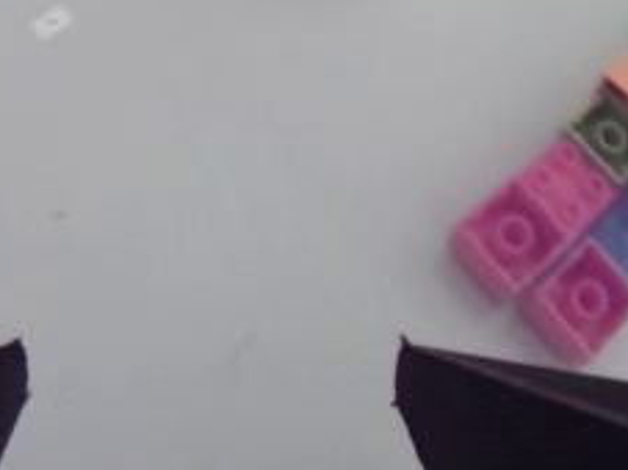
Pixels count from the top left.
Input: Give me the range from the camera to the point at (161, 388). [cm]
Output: 21.3 centimeters
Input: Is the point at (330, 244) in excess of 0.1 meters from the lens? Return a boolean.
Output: true
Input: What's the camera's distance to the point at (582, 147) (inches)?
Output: 8.9 inches
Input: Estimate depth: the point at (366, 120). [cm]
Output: 25.4 centimeters
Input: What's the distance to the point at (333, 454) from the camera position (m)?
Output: 0.205 meters
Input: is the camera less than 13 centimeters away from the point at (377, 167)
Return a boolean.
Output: false
